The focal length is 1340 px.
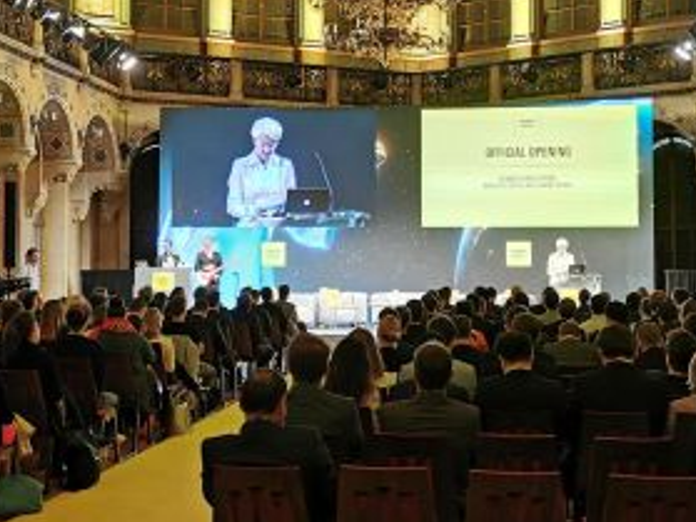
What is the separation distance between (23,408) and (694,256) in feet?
56.5

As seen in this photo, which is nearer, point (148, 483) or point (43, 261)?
point (148, 483)

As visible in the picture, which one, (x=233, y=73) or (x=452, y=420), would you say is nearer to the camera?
(x=452, y=420)

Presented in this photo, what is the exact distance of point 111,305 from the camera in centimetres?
1318

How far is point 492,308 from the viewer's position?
14320 millimetres

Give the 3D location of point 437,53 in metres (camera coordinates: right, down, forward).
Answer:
(1.76, -4.05, 25.98)

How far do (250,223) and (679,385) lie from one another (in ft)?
49.9

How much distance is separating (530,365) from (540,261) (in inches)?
577

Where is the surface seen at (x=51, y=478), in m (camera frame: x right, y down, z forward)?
(-2.21, 1.61, 10.09)

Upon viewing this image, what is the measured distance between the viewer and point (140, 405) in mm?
11109

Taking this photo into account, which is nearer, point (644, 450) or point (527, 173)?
point (644, 450)

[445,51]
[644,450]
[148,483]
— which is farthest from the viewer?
[445,51]

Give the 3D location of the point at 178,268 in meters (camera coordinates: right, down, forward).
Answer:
(-2.71, 0.11, 21.45)

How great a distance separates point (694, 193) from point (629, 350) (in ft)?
56.9

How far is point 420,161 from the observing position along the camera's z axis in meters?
22.2

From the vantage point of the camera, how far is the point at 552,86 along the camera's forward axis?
2422 cm

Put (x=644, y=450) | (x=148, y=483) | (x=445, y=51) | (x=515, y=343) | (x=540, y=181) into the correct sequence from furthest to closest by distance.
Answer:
(x=445, y=51)
(x=540, y=181)
(x=148, y=483)
(x=515, y=343)
(x=644, y=450)

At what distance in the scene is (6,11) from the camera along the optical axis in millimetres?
18095

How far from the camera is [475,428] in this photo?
242 inches

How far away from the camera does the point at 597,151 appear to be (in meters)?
21.0

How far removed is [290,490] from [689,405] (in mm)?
2674

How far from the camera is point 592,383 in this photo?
7.46m

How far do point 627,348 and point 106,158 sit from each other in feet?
56.4
